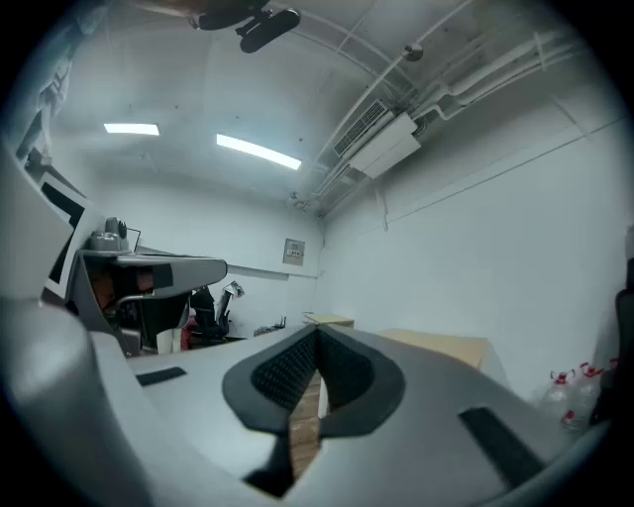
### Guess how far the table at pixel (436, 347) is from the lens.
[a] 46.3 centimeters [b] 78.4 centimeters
[b]

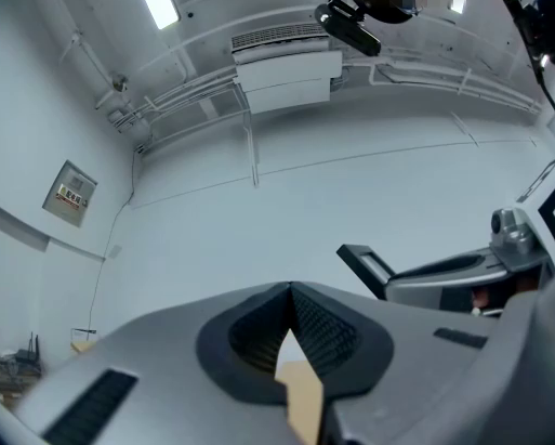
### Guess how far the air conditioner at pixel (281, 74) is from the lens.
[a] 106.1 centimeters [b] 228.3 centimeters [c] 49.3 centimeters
[a]

